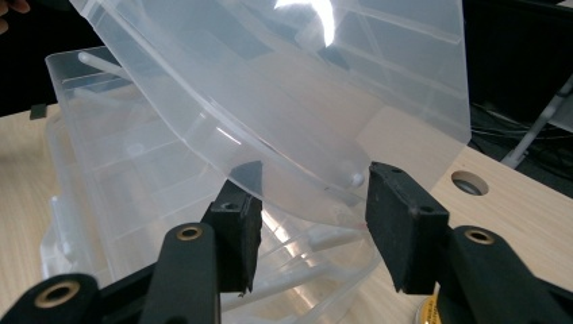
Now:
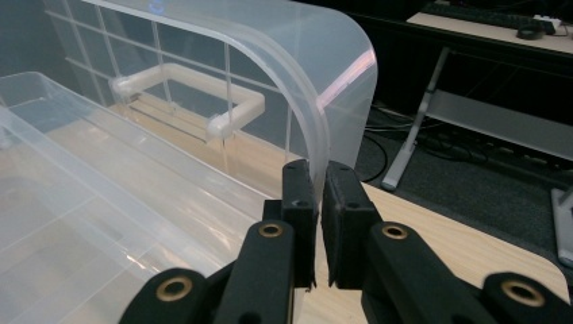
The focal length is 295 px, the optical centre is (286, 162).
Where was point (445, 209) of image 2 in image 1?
hidden
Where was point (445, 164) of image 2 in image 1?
[561, 183]
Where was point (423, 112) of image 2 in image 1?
[546, 119]
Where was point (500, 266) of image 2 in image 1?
out of view
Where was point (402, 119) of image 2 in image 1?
[513, 126]
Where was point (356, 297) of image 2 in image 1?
hidden
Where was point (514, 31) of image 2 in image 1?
out of view
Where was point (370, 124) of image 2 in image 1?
[474, 125]
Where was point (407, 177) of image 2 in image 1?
hidden
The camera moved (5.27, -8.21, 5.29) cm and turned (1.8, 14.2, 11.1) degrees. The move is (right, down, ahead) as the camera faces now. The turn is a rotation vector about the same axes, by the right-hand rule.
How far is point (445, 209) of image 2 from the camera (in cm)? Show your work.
Match in image 1: hidden, so can't triangulate
Depth by eye ≈ 138.6 cm
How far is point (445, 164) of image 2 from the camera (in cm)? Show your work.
Match in image 1: (561, 183)
Lens distortion: small
Without the rotation = (561, 183) rotated by (-1.8, -14.2, -11.1) degrees = (448, 150)
Shift in y = 150 - 164 = -14 px
Pixels from centre = 150 - 162 = -12 px
Depth = (focal length * move down - pixels from centre * move ahead) / shift = (295 * (-8.21) - (-12) * 5.29) / (-14) = (-2421.95 - (-63.48)) / (-14) = -2358.47 / (-14) = 168.5 cm
